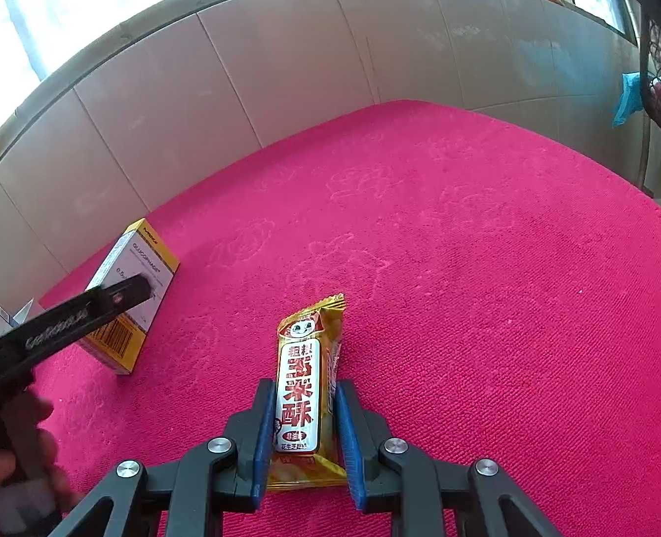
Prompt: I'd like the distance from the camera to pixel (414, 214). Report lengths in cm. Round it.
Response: It's 21 cm away.

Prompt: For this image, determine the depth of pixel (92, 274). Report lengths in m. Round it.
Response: The camera is 0.34 m from pixel (92, 274).

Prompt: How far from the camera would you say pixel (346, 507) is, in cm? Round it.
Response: The camera is 9 cm from pixel (346, 507).

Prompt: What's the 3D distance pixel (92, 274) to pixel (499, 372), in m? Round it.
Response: Somewhere around 0.47 m.

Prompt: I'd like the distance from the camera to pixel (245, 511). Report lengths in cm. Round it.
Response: About 6 cm from the camera.

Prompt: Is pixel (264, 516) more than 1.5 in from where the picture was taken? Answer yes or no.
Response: Yes

